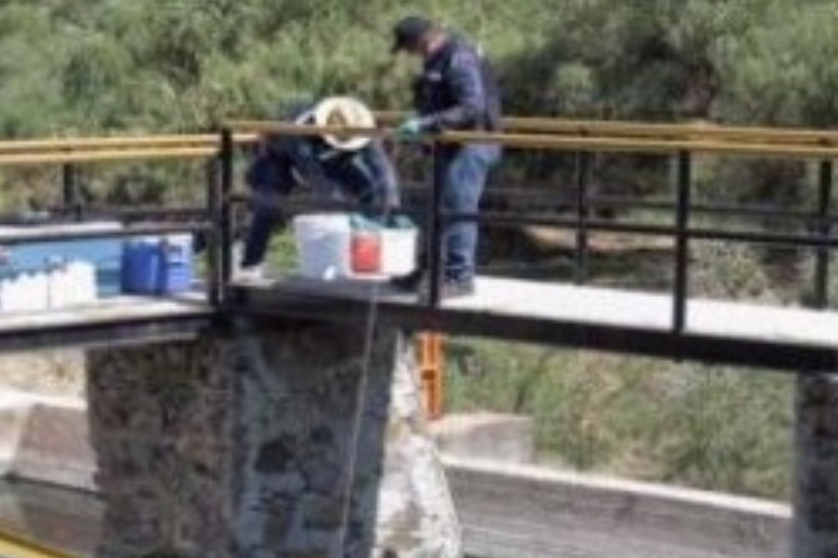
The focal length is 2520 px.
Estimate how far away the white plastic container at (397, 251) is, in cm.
1507.0
